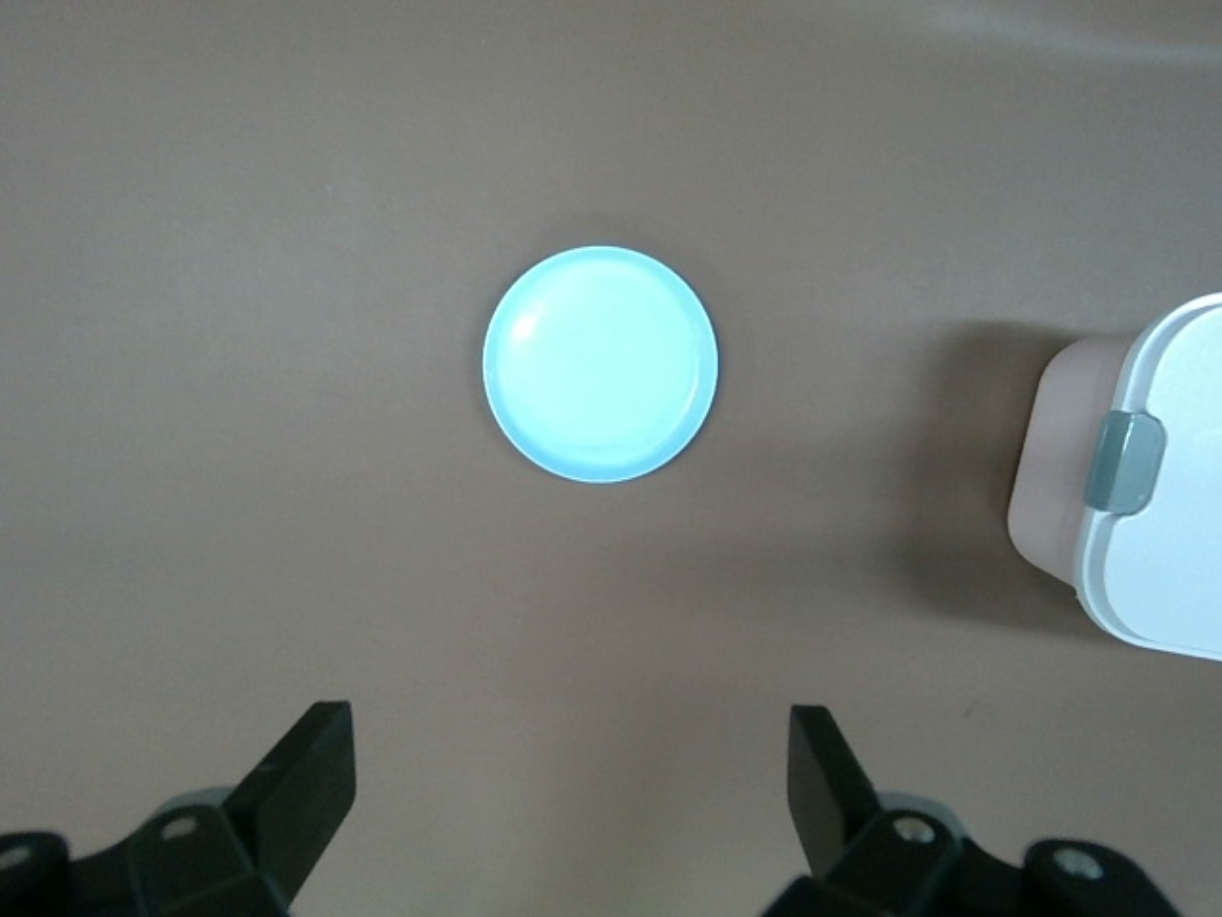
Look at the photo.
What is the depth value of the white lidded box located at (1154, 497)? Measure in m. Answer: Roughly 0.474 m from the viewpoint.
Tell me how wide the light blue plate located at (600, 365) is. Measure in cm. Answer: My estimate is 18.8 cm.
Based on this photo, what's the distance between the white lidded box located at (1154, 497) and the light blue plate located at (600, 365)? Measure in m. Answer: 0.395 m or so.
